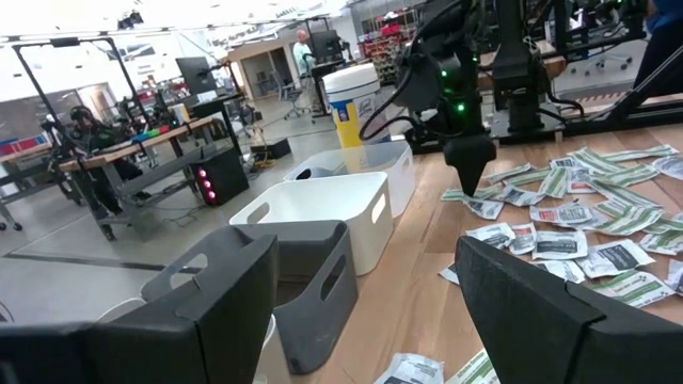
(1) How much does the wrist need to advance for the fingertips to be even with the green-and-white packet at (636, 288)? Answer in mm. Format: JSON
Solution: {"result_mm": 151}
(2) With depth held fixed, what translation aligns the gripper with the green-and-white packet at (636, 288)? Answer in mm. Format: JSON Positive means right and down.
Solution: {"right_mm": 240, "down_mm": 119}
